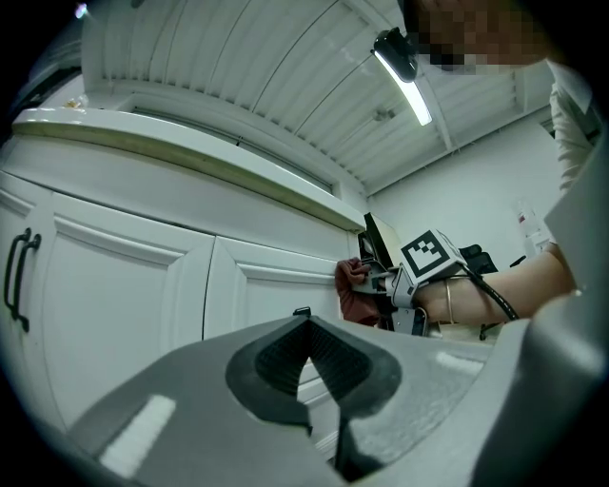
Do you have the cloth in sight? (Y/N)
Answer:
Y
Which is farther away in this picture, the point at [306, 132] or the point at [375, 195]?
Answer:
point at [375, 195]
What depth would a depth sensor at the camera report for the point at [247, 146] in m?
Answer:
1.81
